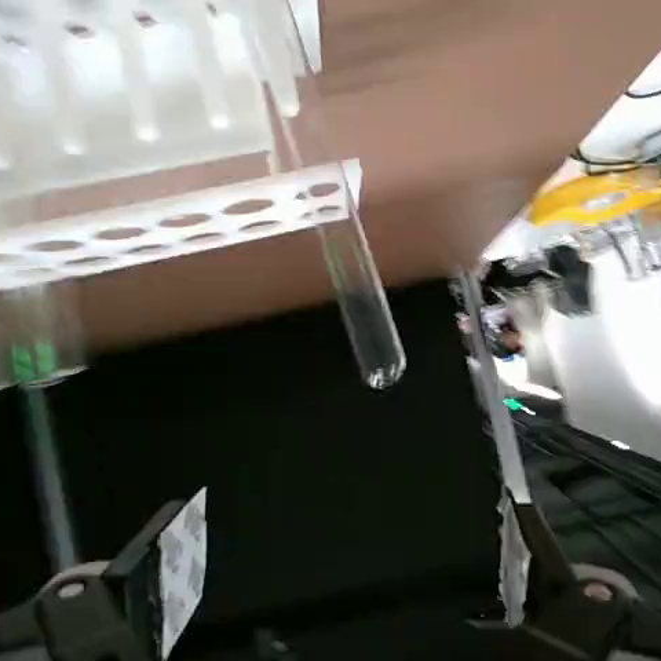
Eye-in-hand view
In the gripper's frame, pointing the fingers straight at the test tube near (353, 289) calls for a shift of 0.006 metres left and 0.061 metres up.
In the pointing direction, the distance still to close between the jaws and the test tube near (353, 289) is 0.080 metres.
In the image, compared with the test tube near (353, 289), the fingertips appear lower.
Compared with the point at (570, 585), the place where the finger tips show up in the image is higher.
